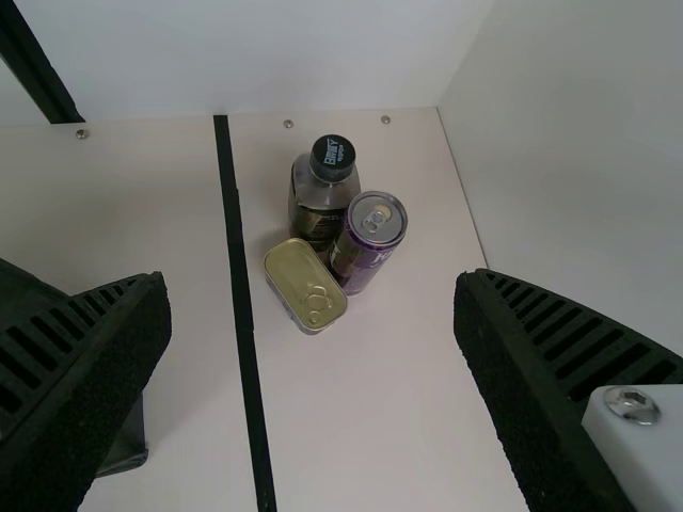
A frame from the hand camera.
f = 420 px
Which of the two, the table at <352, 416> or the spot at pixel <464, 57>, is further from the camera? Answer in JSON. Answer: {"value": "spot at pixel <464, 57>"}
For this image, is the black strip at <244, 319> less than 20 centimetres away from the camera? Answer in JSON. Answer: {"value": false}
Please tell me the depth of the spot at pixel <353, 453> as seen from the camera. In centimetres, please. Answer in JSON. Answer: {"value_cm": 43.3}
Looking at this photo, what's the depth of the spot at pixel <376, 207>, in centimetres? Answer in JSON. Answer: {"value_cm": 37.2}
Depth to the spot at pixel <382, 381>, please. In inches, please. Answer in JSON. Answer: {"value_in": 18.3}
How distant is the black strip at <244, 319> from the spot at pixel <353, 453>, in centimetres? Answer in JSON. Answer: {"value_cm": 18.3}
